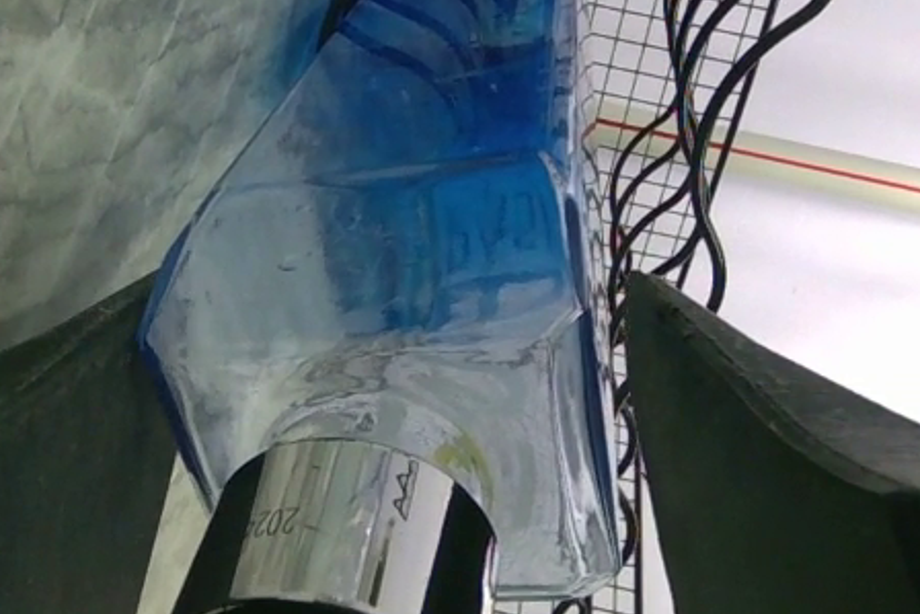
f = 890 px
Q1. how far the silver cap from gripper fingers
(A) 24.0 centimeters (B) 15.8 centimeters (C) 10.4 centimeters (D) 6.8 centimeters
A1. D

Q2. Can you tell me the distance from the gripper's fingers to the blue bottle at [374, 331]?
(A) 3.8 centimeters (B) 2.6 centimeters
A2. A

